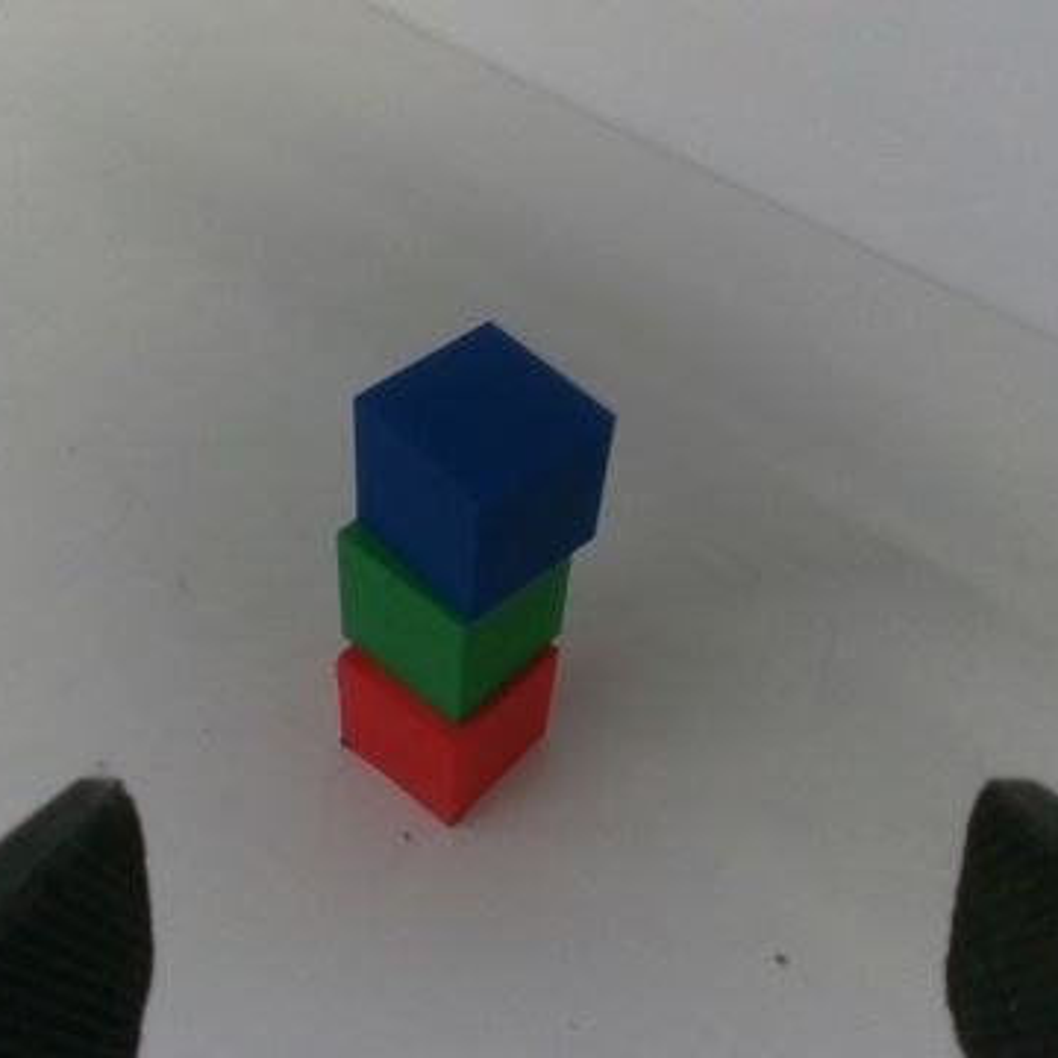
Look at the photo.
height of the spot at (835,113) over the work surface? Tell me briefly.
It's 5.4 cm up.
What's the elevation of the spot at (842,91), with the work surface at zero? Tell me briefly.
It's 6.6 cm up.
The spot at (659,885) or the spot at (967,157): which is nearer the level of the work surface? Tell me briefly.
The spot at (659,885) is lower.
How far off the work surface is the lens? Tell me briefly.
The camera is at 39.5 cm.
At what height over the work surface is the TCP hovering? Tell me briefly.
I'd estimate 28.3 cm.
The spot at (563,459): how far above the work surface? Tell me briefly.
Its height is 15.1 cm.
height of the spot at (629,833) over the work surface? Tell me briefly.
Its height is 0.0 cm.
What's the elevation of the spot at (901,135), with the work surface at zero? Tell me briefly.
Its height is 5.9 cm.
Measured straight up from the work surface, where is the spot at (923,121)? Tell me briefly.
Its height is 7.0 cm.
